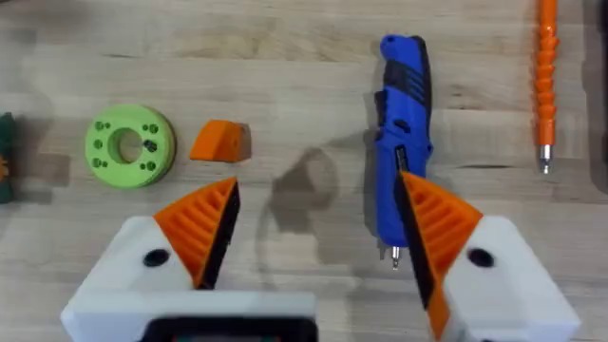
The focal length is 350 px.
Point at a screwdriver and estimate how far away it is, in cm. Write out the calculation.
Location: (401, 133)
Edges: (375, 151), (432, 151)
Size in the image = 432 - 375 = 57 px
Physical size: about 5.6 cm
Distance = focal length * physical size / size in the image = 350 * 5.6 / 57 = 34.4 cm
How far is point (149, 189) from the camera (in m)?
0.377
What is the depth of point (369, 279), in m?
0.367
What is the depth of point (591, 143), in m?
0.359
